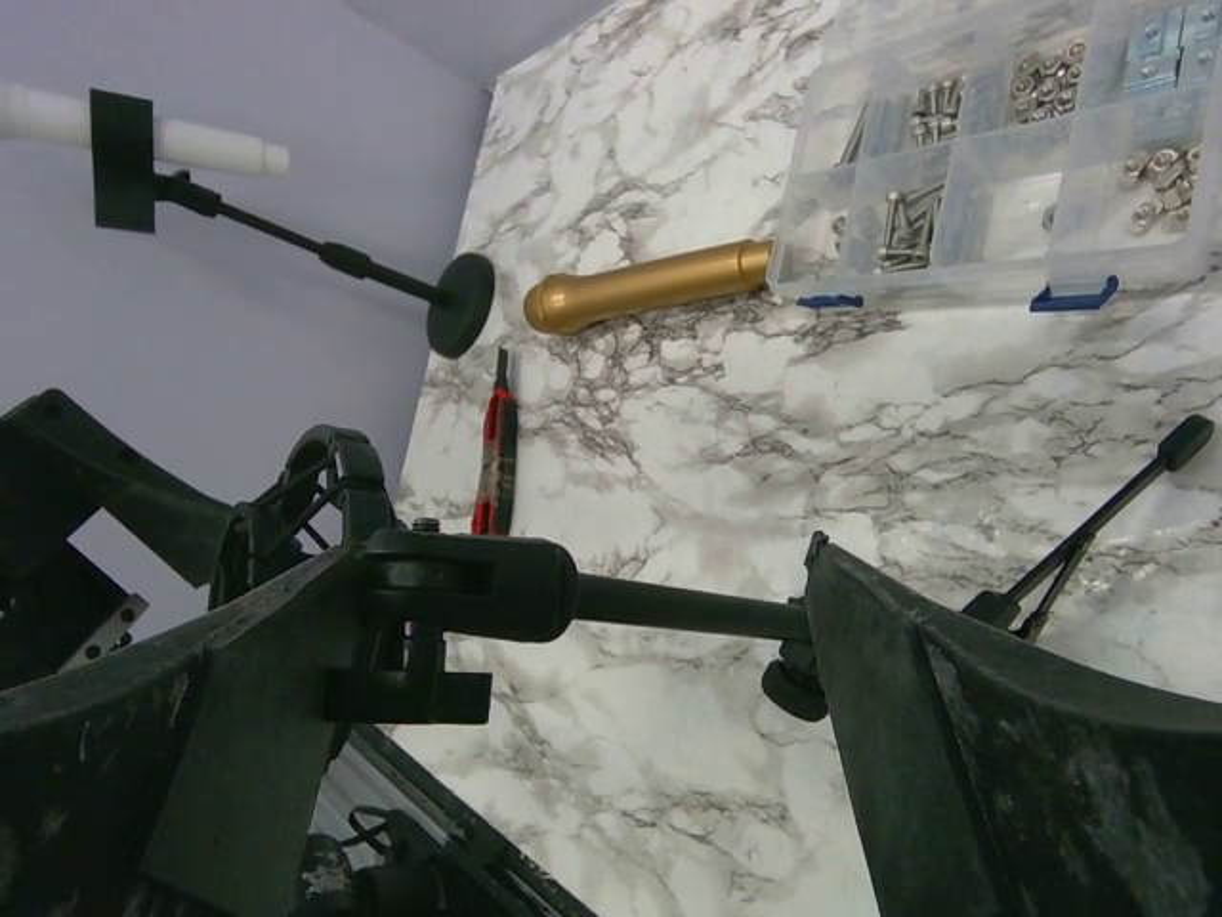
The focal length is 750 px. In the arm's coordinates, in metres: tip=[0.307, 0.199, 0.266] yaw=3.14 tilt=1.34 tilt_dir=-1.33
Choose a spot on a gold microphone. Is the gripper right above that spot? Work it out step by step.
Gold microphone: at (650, 285)
Spot straight below the gripper: (585, 561)
Error right in the picture ≈ -0.186 m (measured parallel to the ground, though from here the point appears right of the landing spot)
Error up in the picture ≈ 0.259 m
Picture right, in the arm's axes = (cos(yaw), sin(yaw)) = (cos(3.14), sin(3.14)) = (-1.000, 0.002)
Picture up, in the arm's axes = (-sin(yaw), cos(yaw)) = (-0.002, -1.000)
Move = error right × picture right + error up × picture up = -0.186 × (-1.000, 0.002) + 0.259 × (-0.002, -1.000) = (0.185, -0.259) m
Target = tip + move = (0.307, 0.199) + (0.185, -0.259) = (0.492, -0.060) m
Distance to move = √(0.185² + (-0.259)²) = 0.318 m
Lined up (within 0.02 m)? 0.318 ≥ 0.02, so no
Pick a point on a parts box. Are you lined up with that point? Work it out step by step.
Parts box: at (993, 172)
Spot straight below the gripper: (585, 561)
Error right in the picture ≈ 0.029 m
Error up in the picture ≈ 0.223 m
Picture right, in the arm's axes = (cos(yaw), sin(yaw)) = (cos(3.14), sin(3.14)) = (-1.000, 0.002)
Picture up, in the arm's axes = (-sin(yaw), cos(yaw)) = (-0.002, -1.000)
Move = error right × picture right + error up × picture up = 0.029 × (-1.000, 0.002) + 0.223 × (-0.002, -1.000) = (-0.029, -0.223) m
Target = tip + move = (0.307, 0.199) + (-0.029, -0.223) = (0.278, -0.024) m
Distance to move = √((-0.029)² + (-0.223)²) = 0.225 m
Lined up (within 0.02 m)? 0.225 ≥ 0.02, so no
